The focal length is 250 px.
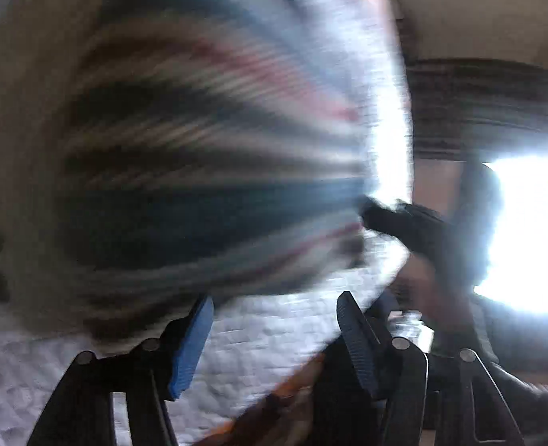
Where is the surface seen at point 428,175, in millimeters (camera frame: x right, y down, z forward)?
(1511, -484, 2034)

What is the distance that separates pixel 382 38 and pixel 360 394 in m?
0.831

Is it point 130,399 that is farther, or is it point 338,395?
point 338,395

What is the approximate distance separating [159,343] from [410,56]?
289.6 cm

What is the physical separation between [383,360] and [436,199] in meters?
2.520

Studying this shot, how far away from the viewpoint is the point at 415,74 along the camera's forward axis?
1.873 m

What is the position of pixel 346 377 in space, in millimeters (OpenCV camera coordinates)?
(127, 268, 356)

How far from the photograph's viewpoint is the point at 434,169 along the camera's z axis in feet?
6.492

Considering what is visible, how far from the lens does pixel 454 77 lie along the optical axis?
1.603 metres

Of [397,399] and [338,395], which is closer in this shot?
[397,399]

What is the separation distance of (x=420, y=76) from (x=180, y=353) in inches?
110.73

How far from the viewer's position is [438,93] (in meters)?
1.780

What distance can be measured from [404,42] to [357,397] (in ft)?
8.917

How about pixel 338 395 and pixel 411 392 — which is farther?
pixel 338 395

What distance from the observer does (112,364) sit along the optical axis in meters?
0.065

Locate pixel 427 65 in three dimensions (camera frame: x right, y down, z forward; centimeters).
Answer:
(157.1, -164.5, 176.2)

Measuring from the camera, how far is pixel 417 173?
6.920ft

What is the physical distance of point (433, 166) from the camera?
6.492 feet

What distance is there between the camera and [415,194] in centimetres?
216.4

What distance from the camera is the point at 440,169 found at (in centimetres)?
194.2

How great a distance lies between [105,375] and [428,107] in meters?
2.716
